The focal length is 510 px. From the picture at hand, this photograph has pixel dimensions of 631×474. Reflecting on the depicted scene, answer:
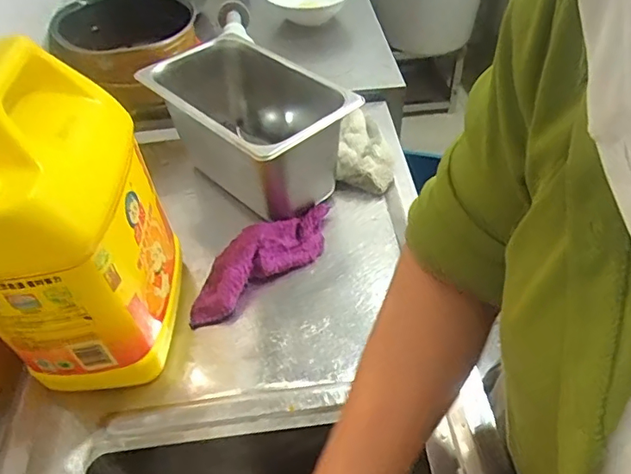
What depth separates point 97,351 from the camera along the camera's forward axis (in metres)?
0.466

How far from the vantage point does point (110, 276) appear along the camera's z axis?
0.424 metres

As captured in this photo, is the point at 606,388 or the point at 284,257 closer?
the point at 606,388

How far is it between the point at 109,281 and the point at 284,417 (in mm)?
205

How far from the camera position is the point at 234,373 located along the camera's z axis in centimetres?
52.5

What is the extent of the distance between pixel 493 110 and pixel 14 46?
1.148 ft

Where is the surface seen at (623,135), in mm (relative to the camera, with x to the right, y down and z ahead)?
(111, -37, 181)

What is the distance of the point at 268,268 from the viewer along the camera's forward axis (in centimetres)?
59.2

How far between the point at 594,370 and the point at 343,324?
0.366 meters

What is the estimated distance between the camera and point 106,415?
19.94 inches

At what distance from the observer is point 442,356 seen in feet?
1.089

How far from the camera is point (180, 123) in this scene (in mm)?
772

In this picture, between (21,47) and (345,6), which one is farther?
(345,6)

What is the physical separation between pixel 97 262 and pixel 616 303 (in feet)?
1.171

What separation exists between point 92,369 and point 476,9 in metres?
1.841

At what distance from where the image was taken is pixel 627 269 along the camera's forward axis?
0.650ft

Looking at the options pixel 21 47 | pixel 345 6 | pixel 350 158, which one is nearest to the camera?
pixel 21 47

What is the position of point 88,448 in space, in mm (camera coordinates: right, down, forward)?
(-208, 194, 482)

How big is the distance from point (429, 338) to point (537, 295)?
10.6 centimetres

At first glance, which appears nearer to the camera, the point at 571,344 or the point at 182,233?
the point at 571,344

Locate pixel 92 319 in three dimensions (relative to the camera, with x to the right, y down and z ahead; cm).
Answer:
(-18.3, 6.8, 43.3)

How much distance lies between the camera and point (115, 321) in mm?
445

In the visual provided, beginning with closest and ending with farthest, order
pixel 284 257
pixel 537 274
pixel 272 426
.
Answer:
pixel 537 274 → pixel 272 426 → pixel 284 257
